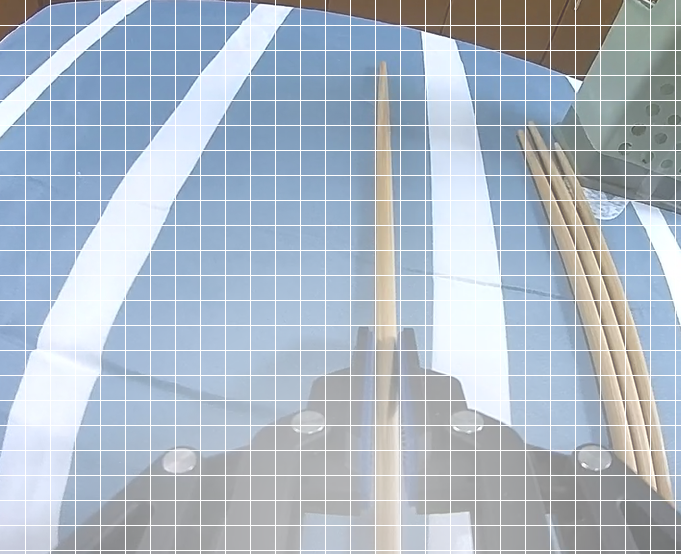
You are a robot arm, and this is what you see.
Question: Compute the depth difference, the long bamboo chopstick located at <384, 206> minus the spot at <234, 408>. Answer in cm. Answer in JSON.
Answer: {"answer_cm": 4.7}

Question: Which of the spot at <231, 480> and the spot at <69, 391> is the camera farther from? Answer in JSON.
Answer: {"answer": "spot at <69, 391>"}

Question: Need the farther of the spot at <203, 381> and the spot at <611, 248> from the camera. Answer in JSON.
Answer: {"answer": "spot at <611, 248>"}

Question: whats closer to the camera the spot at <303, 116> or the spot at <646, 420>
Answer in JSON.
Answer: {"answer": "spot at <646, 420>"}

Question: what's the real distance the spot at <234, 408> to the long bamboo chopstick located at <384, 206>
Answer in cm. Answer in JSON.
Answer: {"answer_cm": 9.5}

